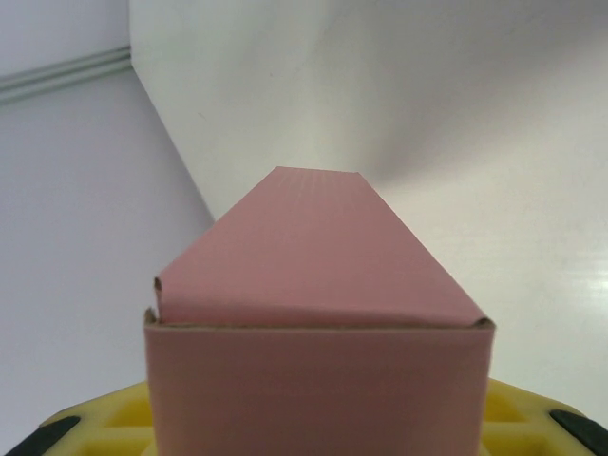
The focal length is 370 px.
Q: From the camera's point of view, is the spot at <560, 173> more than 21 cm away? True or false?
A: false
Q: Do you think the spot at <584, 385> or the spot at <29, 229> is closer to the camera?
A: spot at <584, 385>
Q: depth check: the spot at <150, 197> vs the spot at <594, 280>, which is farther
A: spot at <150, 197>
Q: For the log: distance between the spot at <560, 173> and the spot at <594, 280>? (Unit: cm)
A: 5.2
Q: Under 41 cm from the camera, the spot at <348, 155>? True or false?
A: true
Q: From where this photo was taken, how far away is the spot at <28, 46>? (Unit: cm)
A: 52.6
